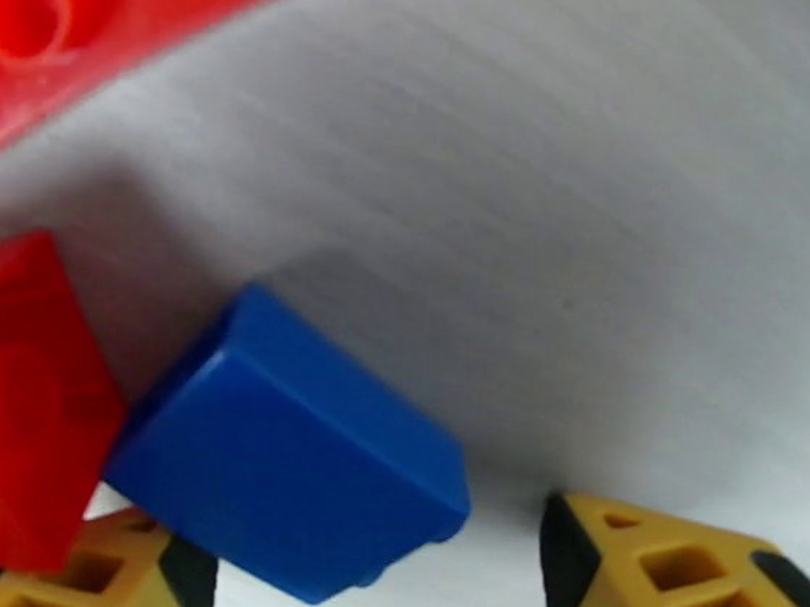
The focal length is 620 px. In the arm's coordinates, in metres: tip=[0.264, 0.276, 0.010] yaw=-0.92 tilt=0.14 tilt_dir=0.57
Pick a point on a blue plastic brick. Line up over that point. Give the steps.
Blue plastic brick: at (271, 452)
Where the gripper would land: (403, 529)
Offset right in the picture ≈ -0.015 m
Offset up in the picture ≈ 0.032 m
Picture right, in the arm's axes = (cos(yaw), sin(yaw)) = (cos(-0.92), sin(-0.92)) = (0.606, -0.796)
Picture up, in the arm's axes = (-sin(yaw), cos(yaw)) = (0.796, 0.606)
Move = offset right × picture right + offset up × picture up = -0.015 × (0.606, -0.796) + 0.032 × (0.796, 0.606) = (0.016, 0.031) m
Goal = tip + move = (0.264, 0.276) + (0.016, 0.031) = (0.280, 0.307) m
Length of the move = √(0.016² + 0.031²) = 0.035 m
Lined up to begin with (within 0.02 m)? 0.035 ≥ 0.02, so no
